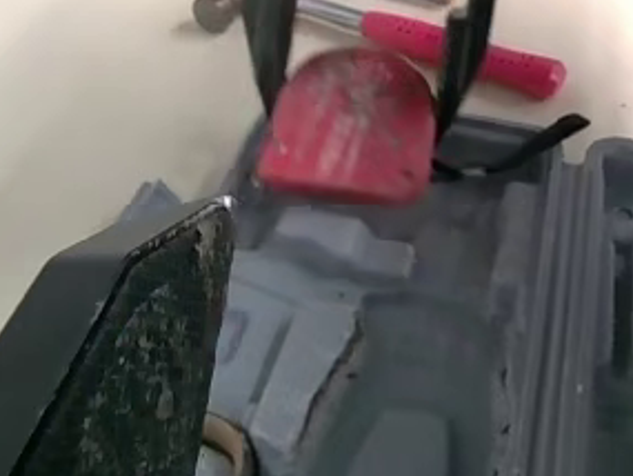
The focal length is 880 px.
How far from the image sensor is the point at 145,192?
0.988 ft

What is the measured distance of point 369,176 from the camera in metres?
0.292

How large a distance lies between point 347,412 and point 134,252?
6.76 inches

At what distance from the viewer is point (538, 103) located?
0.355 metres

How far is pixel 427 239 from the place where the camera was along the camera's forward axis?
287mm

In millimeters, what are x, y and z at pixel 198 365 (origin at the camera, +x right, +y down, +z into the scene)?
(-11, 13, 93)

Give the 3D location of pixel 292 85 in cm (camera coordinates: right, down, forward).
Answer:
(-0.8, -5.4, 31.6)

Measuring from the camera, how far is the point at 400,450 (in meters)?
0.233

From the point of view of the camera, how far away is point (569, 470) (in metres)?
0.219

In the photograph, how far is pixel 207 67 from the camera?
1.219 ft

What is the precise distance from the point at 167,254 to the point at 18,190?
0.251m

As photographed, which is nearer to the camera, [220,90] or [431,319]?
[431,319]

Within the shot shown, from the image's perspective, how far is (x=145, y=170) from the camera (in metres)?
0.321

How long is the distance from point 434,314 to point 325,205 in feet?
0.186

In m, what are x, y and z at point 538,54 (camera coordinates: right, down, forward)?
(0.101, -0.082, 0.381)

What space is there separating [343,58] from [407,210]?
0.066 m

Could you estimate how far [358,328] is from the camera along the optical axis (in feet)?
0.863

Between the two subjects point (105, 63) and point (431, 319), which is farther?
point (105, 63)

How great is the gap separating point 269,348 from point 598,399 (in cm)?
9.3

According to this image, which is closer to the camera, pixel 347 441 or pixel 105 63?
pixel 347 441

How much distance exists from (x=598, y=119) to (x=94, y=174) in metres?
0.195
